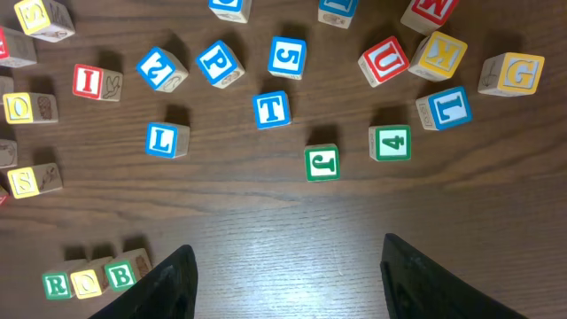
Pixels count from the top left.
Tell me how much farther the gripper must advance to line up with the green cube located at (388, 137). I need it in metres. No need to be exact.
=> 0.16 metres
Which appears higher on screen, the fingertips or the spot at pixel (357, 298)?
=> the fingertips
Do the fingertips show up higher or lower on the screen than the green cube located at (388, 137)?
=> lower
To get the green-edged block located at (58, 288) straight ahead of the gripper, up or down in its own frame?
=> down
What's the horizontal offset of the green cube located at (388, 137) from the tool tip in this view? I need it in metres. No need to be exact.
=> 0.09 metres to the right
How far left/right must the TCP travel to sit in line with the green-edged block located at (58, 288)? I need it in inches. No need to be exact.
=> 10 inches to the left
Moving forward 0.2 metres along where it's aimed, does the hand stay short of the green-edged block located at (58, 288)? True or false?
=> false
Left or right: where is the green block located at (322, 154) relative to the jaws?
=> right
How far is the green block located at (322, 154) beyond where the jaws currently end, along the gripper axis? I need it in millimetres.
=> 164 millimetres
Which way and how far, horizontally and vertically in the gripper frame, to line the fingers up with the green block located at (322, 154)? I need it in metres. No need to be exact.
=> 0.04 metres to the right, 0.03 metres down
